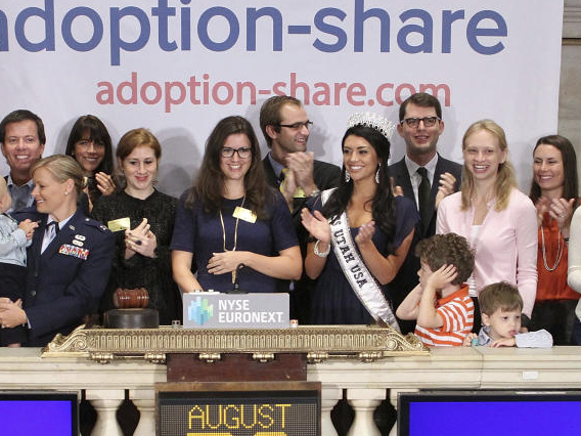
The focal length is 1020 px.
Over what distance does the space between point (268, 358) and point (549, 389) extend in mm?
1203

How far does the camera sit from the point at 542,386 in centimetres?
433

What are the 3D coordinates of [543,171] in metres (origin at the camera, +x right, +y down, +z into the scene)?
(1.45, -0.27, 5.98)

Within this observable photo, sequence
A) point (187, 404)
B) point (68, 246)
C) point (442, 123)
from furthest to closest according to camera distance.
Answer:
point (442, 123)
point (68, 246)
point (187, 404)

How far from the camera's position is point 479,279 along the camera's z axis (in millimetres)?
5609

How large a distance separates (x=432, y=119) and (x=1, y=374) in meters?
3.24

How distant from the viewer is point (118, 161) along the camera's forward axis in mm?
5990

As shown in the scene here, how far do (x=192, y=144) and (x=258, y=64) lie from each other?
69cm

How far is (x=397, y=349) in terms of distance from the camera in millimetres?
4267

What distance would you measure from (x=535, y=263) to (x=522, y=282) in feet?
0.45

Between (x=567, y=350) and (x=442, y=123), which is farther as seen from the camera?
(x=442, y=123)

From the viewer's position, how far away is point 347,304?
5.49 meters

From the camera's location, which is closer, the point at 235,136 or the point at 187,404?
the point at 187,404

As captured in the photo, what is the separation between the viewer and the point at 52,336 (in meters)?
5.11

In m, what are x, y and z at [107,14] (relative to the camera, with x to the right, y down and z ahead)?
(-1.20, -1.33, 6.71)

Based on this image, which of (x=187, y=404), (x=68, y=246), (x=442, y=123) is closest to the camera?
(x=187, y=404)

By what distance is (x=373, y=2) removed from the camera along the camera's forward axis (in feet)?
22.3

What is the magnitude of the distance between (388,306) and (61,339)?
6.10ft

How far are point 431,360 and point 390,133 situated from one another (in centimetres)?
217

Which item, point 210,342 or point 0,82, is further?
point 0,82

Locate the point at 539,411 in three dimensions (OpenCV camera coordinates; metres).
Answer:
(1.02, 0.80, 4.24)

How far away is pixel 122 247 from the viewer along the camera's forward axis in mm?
5610

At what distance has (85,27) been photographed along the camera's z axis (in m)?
6.71
